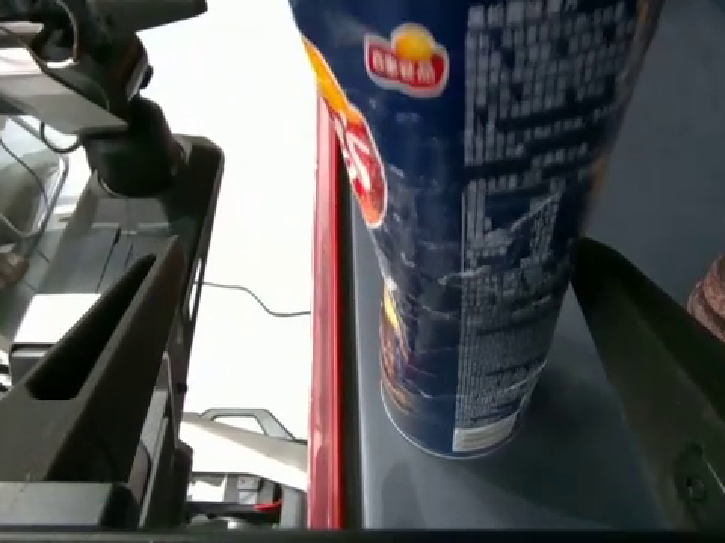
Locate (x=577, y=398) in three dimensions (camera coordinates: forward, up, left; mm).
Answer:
(239, -60, -100)

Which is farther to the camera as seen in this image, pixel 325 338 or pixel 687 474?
pixel 325 338

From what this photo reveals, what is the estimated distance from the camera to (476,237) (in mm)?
101

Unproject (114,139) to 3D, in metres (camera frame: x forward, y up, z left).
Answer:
(0.461, 0.126, 0.238)

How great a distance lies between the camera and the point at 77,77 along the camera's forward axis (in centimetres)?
39.7

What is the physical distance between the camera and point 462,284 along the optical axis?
0.11 metres

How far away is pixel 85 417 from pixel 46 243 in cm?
182.1

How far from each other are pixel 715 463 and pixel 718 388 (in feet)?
0.04

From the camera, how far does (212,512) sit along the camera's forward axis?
95.8 cm

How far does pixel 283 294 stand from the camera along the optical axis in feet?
4.40

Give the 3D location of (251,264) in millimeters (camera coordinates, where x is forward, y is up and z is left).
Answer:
(1418, 19, 322)

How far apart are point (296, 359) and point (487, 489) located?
1036mm

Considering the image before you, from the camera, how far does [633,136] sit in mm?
335

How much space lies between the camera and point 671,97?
352mm

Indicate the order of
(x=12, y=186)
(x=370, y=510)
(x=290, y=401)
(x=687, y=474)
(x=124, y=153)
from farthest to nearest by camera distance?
1. (x=12, y=186)
2. (x=290, y=401)
3. (x=124, y=153)
4. (x=370, y=510)
5. (x=687, y=474)

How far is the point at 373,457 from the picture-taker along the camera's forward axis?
234 mm

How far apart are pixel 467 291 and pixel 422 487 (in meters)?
0.14

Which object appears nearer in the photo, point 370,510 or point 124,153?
point 370,510

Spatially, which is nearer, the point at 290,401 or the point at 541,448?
the point at 541,448

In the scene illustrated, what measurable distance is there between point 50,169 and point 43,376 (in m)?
2.05

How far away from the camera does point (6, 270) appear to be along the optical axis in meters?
1.47

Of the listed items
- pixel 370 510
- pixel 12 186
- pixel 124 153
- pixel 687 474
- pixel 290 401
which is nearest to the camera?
pixel 687 474

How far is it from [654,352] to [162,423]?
1.321 ft
